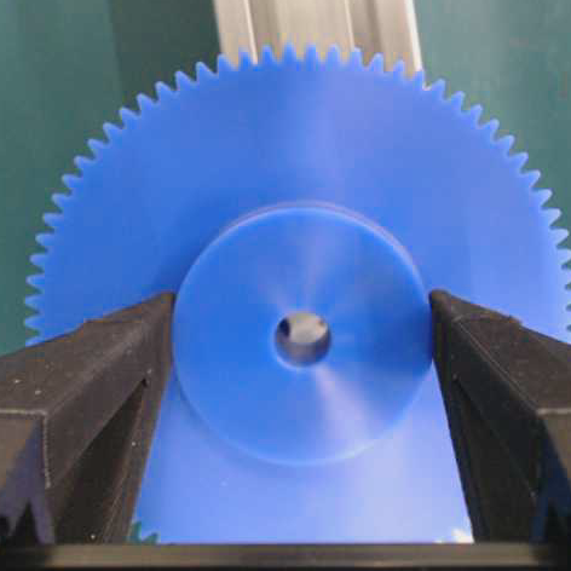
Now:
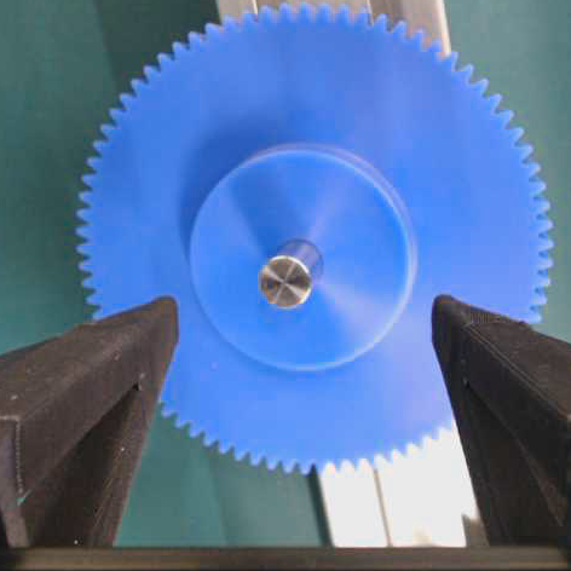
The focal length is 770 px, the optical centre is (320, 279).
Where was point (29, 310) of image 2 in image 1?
hidden
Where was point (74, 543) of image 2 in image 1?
on the gripper
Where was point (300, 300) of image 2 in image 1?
moved
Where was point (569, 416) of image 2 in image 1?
on the gripper
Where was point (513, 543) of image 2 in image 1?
on the gripper
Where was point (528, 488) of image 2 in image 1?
on the gripper
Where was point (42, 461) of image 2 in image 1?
on the gripper
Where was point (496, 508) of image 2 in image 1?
on the gripper
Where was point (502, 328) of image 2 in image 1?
on the gripper
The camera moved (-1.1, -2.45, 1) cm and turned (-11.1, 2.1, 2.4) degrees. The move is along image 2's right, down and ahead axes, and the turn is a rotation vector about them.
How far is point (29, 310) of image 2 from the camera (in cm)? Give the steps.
Same point in image 1: hidden, so can't triangulate
Estimated depth ~ 24.5 cm
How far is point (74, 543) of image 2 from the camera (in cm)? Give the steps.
Same point in image 1: it moves with the camera, so can't triangulate
Estimated depth ~ 12.0 cm
